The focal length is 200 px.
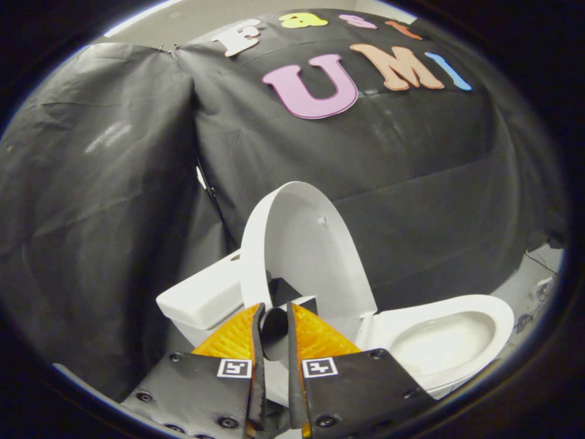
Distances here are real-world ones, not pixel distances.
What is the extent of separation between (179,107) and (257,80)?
30.6cm

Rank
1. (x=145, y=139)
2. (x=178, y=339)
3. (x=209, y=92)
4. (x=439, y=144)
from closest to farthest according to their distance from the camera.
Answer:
(x=178, y=339), (x=145, y=139), (x=439, y=144), (x=209, y=92)

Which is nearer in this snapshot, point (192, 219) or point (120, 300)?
point (120, 300)

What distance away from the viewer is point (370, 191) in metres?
0.595

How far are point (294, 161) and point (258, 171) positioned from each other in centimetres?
12.4

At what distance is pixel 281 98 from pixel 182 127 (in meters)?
0.356

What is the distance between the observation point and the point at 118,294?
25.7 centimetres

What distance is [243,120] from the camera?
23.95 inches

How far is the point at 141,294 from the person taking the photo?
31.2 cm

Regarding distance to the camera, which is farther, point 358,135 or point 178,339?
point 358,135

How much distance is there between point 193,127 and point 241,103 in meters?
0.203

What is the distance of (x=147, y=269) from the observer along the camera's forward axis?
0.352 metres

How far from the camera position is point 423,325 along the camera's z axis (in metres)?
0.278

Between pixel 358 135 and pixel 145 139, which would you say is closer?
pixel 145 139

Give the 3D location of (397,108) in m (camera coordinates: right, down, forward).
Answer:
(0.360, -0.431, 0.503)

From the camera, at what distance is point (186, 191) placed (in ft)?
1.773

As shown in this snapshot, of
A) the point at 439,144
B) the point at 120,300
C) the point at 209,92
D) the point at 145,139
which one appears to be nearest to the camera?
the point at 120,300

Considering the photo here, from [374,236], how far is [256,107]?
25.46 inches

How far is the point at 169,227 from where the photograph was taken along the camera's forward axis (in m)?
0.452

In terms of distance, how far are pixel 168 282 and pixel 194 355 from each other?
0.437 m

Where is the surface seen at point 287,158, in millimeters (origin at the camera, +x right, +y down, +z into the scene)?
(-13, -227, 616)

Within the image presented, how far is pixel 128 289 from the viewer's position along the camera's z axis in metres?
0.285

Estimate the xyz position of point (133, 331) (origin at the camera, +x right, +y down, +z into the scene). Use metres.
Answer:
(-0.332, 0.270, 0.249)
